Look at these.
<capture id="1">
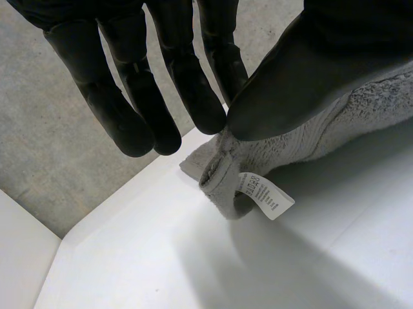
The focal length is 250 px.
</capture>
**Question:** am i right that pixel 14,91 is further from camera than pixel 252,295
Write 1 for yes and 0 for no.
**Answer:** 1

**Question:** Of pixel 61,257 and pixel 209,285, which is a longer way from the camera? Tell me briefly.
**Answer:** I think pixel 61,257.

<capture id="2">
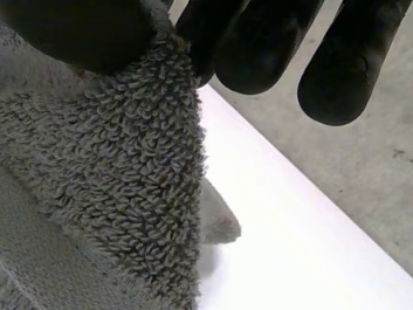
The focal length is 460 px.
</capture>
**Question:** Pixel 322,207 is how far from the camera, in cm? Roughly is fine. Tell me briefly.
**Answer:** Approximately 59 centimetres.

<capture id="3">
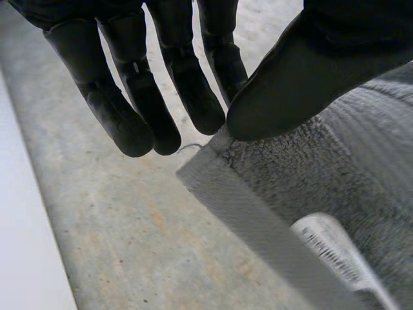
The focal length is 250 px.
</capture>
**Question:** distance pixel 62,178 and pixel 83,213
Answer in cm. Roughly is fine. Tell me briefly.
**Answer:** Approximately 12 centimetres.

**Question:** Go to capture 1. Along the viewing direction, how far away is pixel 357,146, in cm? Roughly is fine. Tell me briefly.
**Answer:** Roughly 23 centimetres from the viewpoint.

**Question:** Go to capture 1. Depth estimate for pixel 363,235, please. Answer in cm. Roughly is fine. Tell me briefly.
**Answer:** About 16 centimetres.

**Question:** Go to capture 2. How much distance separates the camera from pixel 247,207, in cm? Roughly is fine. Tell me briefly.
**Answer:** 48 centimetres from the camera.

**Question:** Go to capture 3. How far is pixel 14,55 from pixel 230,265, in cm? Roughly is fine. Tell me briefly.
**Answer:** Approximately 103 centimetres.

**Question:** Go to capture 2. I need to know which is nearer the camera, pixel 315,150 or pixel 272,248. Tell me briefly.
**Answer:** Pixel 272,248 is closer.

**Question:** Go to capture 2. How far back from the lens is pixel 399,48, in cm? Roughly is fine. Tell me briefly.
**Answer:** Depth: 55 centimetres.

